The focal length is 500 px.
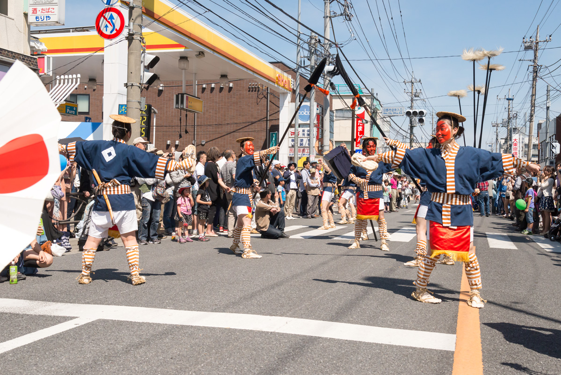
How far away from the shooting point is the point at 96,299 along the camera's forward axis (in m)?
5.18

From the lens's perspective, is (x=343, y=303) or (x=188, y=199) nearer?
(x=343, y=303)

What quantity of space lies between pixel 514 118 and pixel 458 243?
223ft

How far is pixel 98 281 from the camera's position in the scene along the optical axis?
6180mm

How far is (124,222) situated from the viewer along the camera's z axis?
6.02 metres

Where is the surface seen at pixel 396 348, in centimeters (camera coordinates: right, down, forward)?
(87, 121, 377)

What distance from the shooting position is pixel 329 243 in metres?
10.6

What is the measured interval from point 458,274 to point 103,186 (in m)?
5.01

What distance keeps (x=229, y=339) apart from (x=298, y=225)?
1137 cm

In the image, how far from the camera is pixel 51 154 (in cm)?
232

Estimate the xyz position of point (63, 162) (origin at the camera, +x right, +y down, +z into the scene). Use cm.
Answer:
(-296, -34, 680)

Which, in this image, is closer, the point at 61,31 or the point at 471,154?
the point at 471,154

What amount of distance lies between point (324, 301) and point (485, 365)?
1.97 m

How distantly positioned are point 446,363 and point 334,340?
856 millimetres

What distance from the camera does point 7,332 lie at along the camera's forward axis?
4.06 meters

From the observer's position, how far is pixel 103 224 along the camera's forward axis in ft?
19.7

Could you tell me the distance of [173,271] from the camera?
6898 millimetres

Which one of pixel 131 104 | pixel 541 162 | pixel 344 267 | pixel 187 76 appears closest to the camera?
pixel 344 267

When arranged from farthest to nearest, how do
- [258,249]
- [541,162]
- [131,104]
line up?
1. [541,162]
2. [131,104]
3. [258,249]

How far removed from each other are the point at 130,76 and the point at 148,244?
155 inches

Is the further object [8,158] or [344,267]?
[344,267]

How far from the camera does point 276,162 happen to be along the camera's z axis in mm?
18984

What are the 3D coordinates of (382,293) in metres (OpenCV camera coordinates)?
(1.15, 1.20, 5.66)
